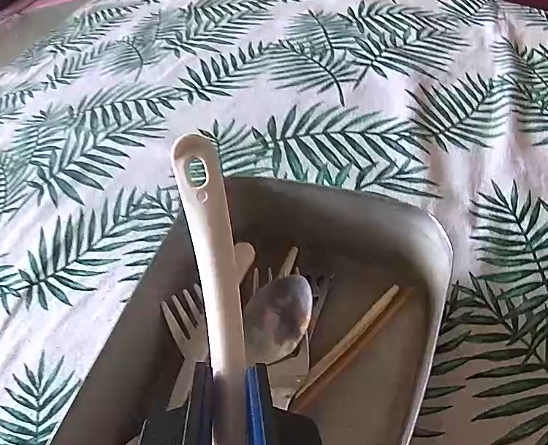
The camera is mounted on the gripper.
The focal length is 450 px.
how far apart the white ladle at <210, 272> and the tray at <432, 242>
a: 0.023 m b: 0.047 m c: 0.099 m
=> c
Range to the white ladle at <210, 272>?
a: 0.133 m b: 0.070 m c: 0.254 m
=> a
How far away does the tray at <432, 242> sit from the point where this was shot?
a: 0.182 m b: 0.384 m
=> a
